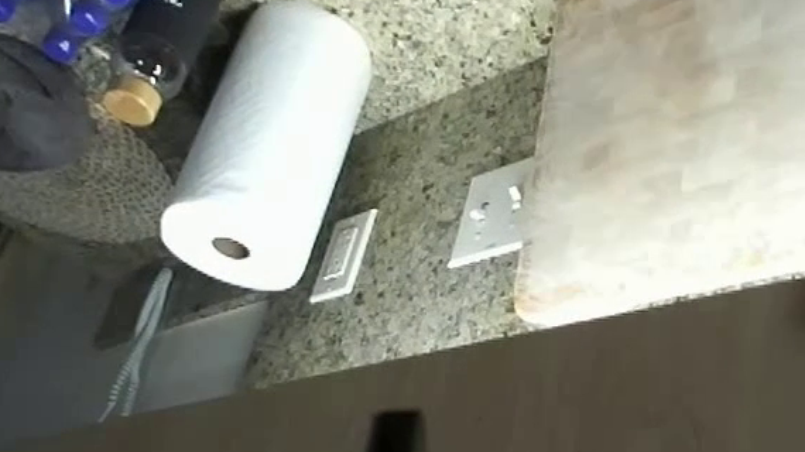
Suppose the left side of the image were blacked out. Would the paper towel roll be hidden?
yes

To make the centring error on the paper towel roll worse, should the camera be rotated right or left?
right

